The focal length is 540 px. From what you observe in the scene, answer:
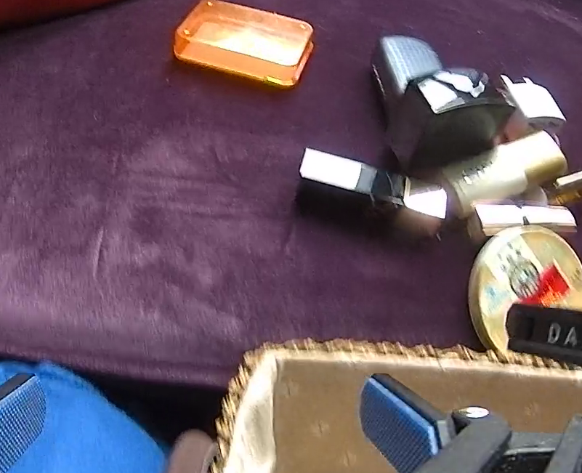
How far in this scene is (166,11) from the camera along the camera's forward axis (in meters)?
0.382

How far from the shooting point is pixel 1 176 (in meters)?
0.275

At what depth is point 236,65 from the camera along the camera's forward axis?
1.109 ft

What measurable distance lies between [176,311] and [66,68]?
194mm

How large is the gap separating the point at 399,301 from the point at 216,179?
118mm

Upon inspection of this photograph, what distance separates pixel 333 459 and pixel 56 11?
1.183 ft

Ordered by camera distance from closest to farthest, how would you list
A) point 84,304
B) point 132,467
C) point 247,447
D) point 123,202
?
point 132,467 → point 247,447 → point 84,304 → point 123,202

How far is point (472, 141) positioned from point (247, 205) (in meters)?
0.135

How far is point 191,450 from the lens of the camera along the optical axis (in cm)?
18.3

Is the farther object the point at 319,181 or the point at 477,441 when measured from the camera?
the point at 319,181

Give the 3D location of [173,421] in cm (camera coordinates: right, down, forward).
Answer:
(-5.7, 9.2, 25.4)

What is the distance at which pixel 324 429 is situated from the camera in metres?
0.257

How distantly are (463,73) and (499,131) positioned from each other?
1.72 inches

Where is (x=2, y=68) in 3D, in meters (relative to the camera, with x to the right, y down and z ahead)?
(-0.195, -0.119, 0.323)

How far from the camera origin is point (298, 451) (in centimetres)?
26.2

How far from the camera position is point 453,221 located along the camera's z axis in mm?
304

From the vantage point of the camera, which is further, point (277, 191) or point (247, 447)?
point (277, 191)

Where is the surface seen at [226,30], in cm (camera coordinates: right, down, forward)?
(-4.0, -13.9, 34.4)

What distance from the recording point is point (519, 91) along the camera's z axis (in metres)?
0.329

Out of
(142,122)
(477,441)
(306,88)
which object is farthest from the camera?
(306,88)

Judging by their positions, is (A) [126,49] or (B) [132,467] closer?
(B) [132,467]

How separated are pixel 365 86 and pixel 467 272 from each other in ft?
0.481

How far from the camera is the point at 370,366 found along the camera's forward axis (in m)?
0.247
